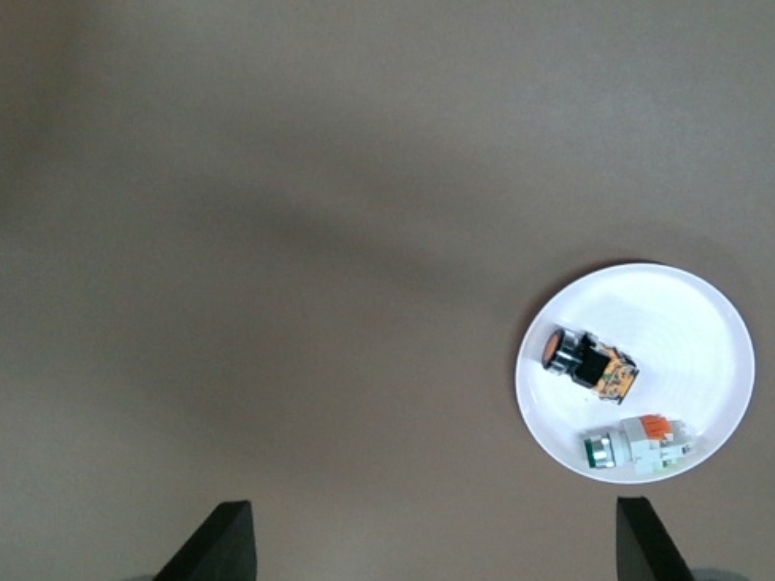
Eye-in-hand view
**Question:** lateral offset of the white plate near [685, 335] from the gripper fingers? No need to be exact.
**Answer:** Right: 18cm.

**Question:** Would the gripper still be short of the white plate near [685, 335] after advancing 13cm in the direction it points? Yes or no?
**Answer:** Yes.

